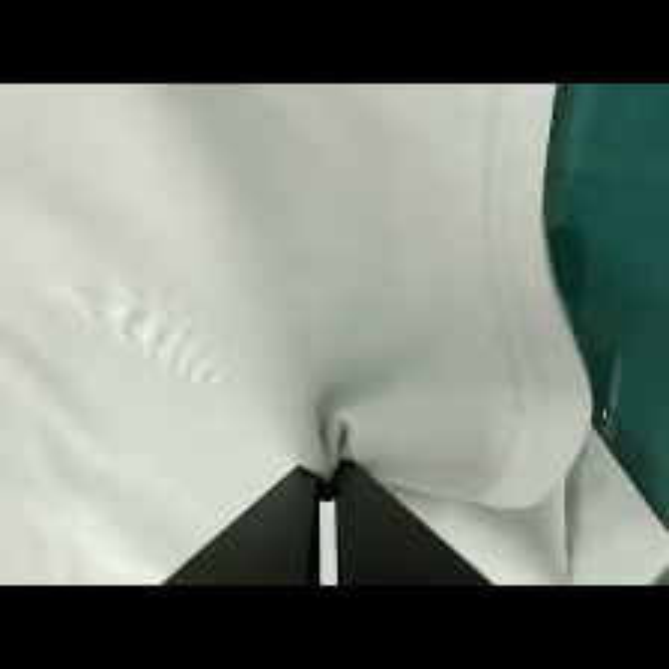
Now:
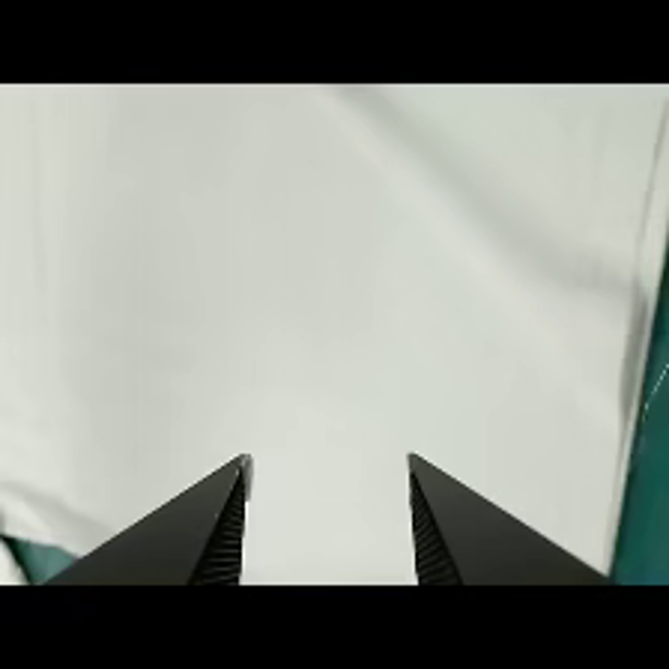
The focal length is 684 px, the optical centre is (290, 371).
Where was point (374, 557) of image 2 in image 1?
out of view
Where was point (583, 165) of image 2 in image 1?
out of view
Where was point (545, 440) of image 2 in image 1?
out of view
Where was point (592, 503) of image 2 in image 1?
out of view
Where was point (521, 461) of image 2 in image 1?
out of view
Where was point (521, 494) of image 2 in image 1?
out of view
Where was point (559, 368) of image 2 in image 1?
out of view
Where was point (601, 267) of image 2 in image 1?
out of view
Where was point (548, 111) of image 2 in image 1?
out of view
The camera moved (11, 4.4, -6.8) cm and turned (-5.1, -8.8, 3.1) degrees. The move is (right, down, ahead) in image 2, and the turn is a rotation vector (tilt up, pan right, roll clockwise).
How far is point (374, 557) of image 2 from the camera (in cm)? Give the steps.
Match in image 1: out of view, so can't triangulate
Depth ≈ 37.5 cm
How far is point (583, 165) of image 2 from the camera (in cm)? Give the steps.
Match in image 1: out of view, so can't triangulate
Depth ≈ 27.5 cm
